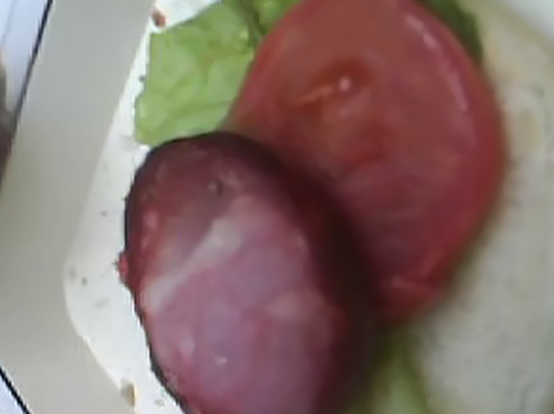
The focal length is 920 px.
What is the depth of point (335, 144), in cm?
15.5
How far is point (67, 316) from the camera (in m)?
0.280
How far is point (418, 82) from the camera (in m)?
0.145
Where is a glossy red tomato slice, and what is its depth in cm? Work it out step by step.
Pixel: (392, 137)
Opposite edges: (288, 11), (469, 244)
Span in the image = √((469 − 288)² + (244 − 11)²) = 295 px
Real span ≈ 4.9 cm
Depth = focal length × real span ÷ span in the image = 920 × 4.9 ÷ 295 = 15.3 cm
